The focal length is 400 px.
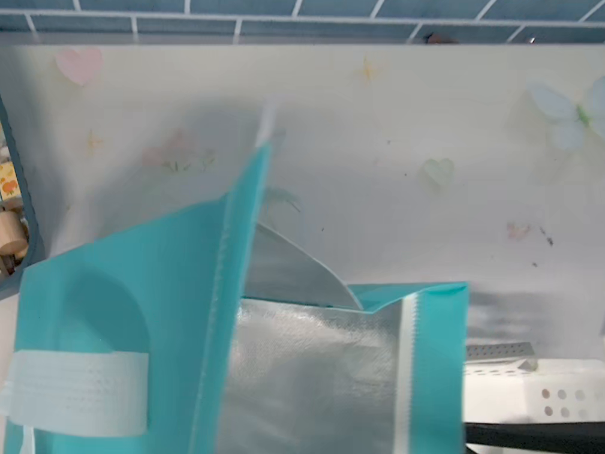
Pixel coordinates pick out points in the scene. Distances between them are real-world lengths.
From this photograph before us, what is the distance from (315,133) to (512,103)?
0.24 metres

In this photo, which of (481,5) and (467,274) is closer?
(467,274)

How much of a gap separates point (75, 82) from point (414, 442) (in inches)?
17.85

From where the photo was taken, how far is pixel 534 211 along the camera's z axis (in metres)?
0.54

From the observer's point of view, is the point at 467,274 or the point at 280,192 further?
the point at 467,274

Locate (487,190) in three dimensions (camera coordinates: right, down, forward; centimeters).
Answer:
(19.2, -3.2, 53.2)

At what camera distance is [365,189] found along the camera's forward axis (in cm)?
48.9

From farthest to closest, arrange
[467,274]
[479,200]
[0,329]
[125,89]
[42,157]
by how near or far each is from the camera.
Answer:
[479,200], [467,274], [125,89], [42,157], [0,329]

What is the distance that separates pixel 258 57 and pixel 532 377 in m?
0.43

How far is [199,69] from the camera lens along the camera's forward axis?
1.561ft

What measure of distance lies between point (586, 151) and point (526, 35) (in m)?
0.15

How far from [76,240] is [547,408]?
1.628 feet

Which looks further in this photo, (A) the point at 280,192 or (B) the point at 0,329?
(A) the point at 280,192

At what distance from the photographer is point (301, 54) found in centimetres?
52.0

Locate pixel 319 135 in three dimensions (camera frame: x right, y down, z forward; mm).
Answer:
(12, -93, 494)

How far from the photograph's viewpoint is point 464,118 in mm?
554

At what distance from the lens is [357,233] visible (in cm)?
46.9

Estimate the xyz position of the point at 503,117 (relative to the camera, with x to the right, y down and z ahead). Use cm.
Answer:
(21.6, -11.1, 56.9)

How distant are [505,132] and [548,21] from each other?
0.15 metres

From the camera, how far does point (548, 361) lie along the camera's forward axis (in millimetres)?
464

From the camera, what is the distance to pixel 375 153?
1.662 ft

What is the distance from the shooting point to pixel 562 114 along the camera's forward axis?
593mm

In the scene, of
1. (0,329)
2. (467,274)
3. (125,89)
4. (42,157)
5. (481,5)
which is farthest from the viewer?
(481,5)
